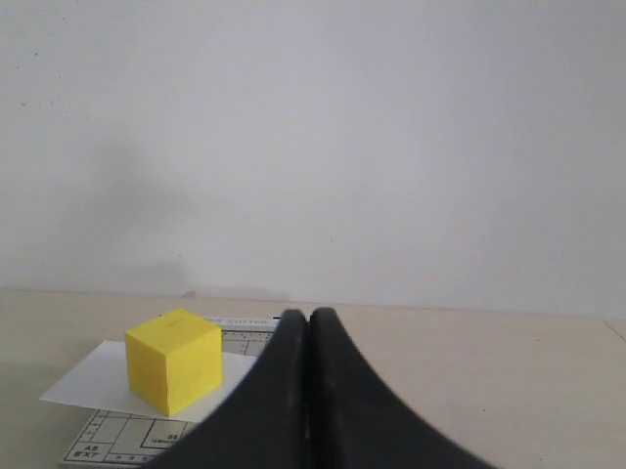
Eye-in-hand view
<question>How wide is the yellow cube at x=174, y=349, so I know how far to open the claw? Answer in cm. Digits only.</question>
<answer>8.4</answer>
